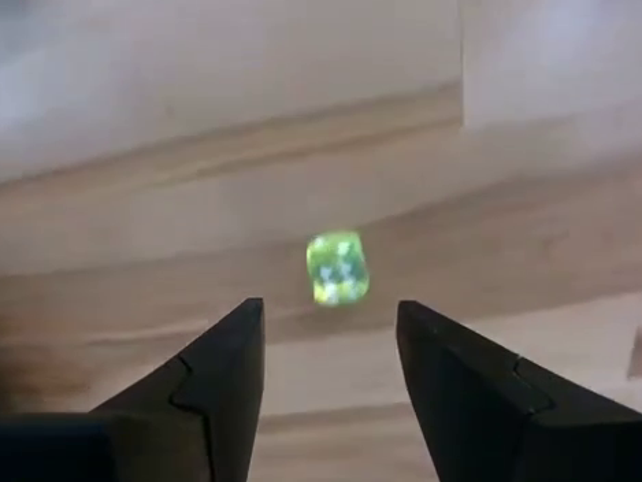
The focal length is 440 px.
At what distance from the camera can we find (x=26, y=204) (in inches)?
4.57

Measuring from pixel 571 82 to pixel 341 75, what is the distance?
0.051 metres

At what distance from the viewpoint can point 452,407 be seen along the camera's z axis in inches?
3.02

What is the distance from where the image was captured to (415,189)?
115mm

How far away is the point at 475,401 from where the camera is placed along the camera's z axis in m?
0.070

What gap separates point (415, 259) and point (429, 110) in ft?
0.134

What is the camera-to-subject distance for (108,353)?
143 mm

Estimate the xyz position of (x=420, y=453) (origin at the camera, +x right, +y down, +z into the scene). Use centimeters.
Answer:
(3.7, 8.0, 16.7)

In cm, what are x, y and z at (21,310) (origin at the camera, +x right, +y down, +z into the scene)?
(-9.6, 2.2, 13.4)

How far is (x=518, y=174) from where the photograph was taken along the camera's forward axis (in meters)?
0.113

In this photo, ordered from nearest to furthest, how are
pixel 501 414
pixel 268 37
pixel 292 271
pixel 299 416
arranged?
pixel 501 414 < pixel 268 37 < pixel 292 271 < pixel 299 416

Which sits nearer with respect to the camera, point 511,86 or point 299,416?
point 511,86

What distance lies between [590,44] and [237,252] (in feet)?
0.315

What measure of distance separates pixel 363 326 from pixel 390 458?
66mm

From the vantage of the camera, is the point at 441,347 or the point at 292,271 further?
the point at 292,271

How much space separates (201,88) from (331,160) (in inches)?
1.39

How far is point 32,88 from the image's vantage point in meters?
0.101

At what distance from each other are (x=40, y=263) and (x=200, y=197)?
0.183 ft

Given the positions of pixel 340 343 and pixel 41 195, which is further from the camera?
pixel 340 343

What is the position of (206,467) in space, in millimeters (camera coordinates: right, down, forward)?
(-16, 31, 59)

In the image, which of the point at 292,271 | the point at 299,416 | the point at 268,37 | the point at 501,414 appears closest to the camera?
the point at 501,414

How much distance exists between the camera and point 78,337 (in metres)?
0.140

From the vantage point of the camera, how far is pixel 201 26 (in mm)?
95
